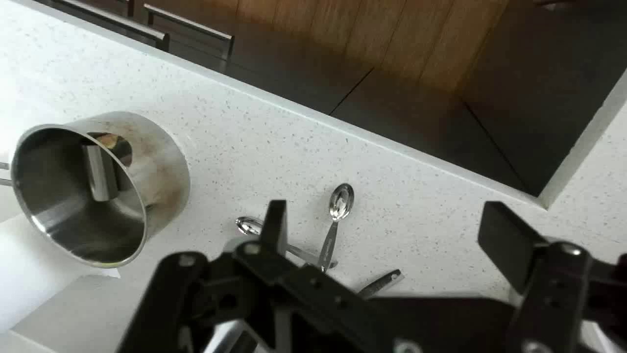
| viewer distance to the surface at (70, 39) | 435 millimetres. |
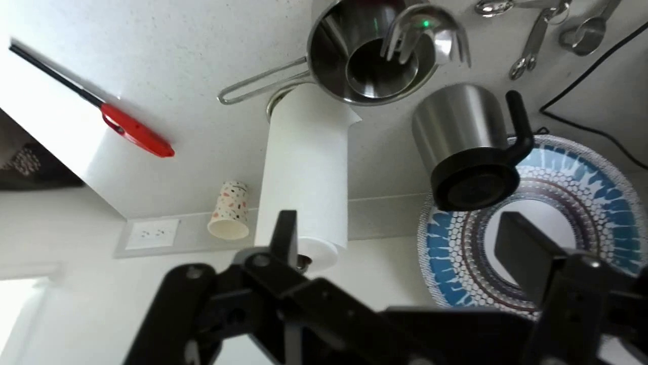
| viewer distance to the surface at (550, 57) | 584 millimetres. |
